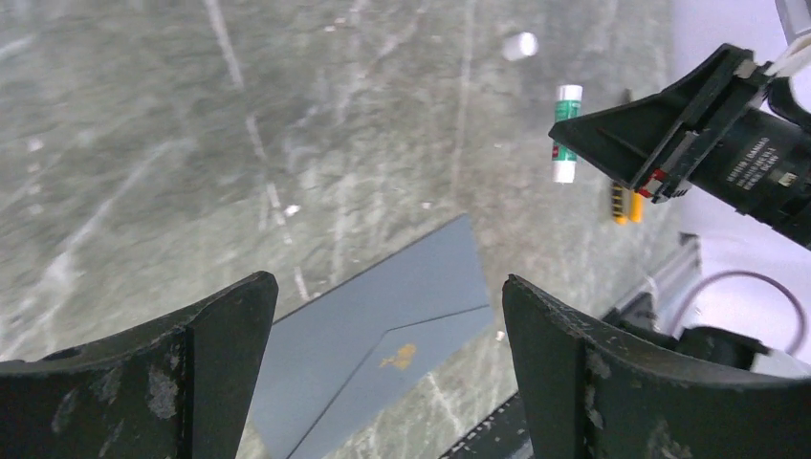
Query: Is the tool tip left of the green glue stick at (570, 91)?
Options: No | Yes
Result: Yes
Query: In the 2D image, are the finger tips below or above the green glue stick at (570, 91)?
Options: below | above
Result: below
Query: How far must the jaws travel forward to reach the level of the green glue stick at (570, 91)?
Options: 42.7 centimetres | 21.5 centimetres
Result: 21.5 centimetres
